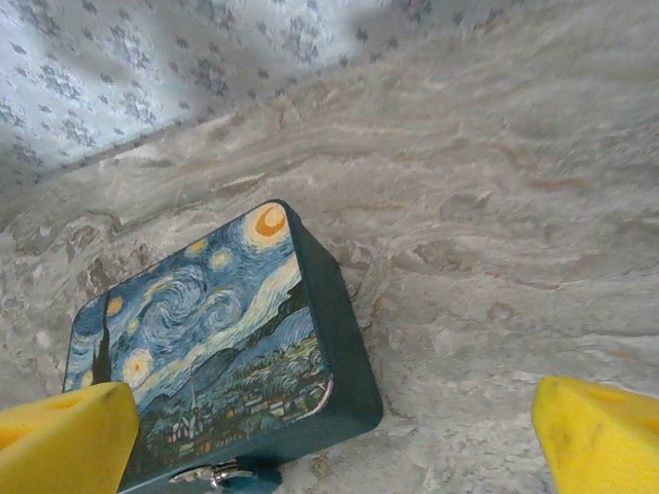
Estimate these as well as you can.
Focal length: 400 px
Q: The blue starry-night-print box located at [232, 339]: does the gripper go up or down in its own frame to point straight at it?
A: In gripper coordinates, the vertical direction toward the blue starry-night-print box located at [232, 339] is down.
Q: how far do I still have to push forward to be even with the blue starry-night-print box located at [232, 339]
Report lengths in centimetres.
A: About 9.7 centimetres.
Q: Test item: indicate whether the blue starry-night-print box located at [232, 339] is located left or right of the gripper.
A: For the blue starry-night-print box located at [232, 339], it's left.
